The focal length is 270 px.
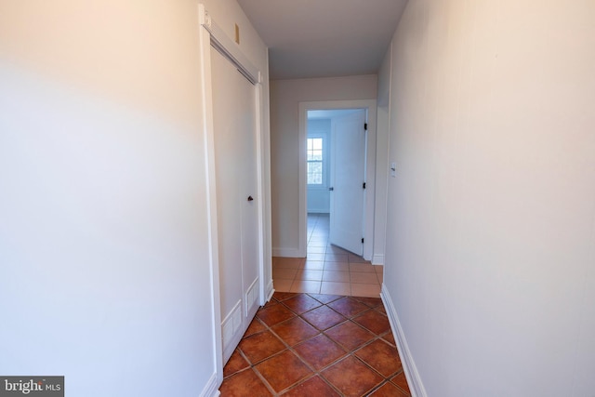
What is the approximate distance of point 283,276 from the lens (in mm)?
3254

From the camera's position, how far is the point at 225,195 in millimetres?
1760

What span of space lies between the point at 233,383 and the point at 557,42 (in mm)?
2052

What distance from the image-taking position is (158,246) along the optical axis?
1.08 m

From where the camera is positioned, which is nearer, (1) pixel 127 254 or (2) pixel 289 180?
(1) pixel 127 254

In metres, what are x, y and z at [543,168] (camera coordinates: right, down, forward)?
(0.58, -0.07, 0.64)

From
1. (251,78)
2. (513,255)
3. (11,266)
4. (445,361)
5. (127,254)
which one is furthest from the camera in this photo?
(251,78)

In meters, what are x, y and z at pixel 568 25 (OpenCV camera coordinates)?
(0.57, -0.37, 0.58)

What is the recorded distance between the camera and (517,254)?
726mm

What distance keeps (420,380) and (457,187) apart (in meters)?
1.09

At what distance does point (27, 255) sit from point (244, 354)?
5.30 feet

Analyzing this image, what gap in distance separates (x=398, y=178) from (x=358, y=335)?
4.16 feet

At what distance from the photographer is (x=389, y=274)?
2514mm

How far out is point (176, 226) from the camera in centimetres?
119

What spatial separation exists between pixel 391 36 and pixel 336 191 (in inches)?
91.7

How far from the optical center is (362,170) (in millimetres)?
3781

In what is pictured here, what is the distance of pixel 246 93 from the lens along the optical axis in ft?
7.03

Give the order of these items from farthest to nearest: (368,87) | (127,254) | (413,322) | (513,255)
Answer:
1. (368,87)
2. (413,322)
3. (127,254)
4. (513,255)

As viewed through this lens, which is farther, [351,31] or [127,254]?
[351,31]

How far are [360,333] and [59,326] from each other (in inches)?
77.4

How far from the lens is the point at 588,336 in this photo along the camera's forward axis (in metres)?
0.54

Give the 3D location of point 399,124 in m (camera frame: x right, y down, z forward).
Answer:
(0.81, -0.60, 2.19)

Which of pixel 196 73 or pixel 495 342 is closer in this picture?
pixel 495 342
